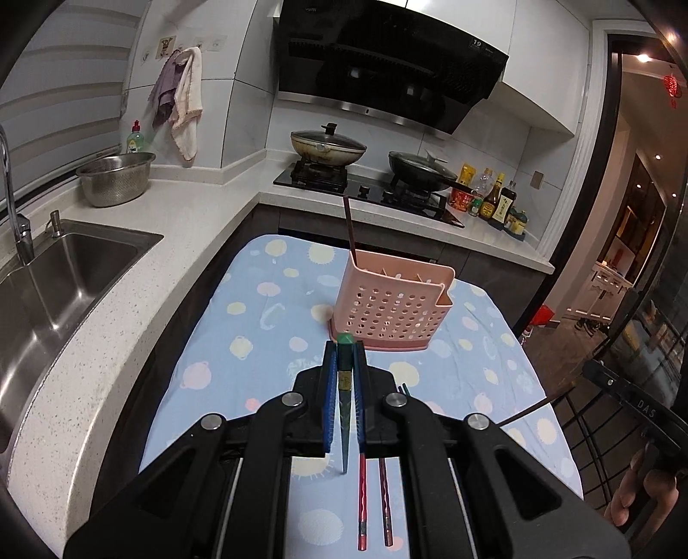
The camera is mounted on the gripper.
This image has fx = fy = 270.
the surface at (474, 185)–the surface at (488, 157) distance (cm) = 20
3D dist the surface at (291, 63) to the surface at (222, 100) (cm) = 48
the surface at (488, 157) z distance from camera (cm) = 124
